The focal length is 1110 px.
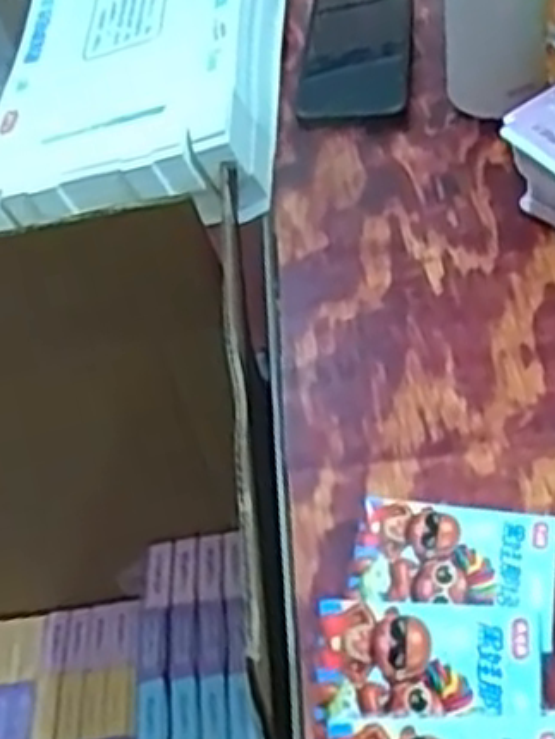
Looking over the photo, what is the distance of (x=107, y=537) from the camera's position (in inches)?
39.96

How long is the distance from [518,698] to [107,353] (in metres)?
0.40

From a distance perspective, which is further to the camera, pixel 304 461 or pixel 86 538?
pixel 86 538

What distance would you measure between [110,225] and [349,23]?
27.0 cm

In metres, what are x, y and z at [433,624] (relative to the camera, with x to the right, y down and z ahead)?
(0.065, 0.104, 0.464)

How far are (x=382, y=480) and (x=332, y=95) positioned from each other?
1.056 ft

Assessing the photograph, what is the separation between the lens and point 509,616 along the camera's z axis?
1.512ft

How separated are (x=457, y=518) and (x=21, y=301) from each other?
0.34 metres

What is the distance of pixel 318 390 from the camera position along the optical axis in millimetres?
617

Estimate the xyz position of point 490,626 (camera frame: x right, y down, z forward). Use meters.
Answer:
(0.087, 0.104, 0.459)

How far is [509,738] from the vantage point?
1.400ft

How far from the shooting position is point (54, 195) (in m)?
0.71

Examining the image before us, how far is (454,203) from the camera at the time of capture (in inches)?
26.96

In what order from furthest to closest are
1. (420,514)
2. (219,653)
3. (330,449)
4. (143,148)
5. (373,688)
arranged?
(219,653) → (143,148) → (330,449) → (420,514) → (373,688)

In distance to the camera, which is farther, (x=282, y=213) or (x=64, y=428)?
(x=64, y=428)

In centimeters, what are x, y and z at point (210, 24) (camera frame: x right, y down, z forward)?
(-4.7, -23.8, 75.5)

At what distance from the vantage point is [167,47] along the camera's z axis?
0.77 metres

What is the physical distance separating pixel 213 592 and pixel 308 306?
44.9cm

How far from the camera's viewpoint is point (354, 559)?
512 mm

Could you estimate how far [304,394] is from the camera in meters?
0.61

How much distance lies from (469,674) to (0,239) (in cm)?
39.3

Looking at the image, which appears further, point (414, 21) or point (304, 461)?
point (414, 21)

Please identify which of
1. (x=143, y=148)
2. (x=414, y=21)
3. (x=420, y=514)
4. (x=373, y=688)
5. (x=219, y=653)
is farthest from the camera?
(x=219, y=653)
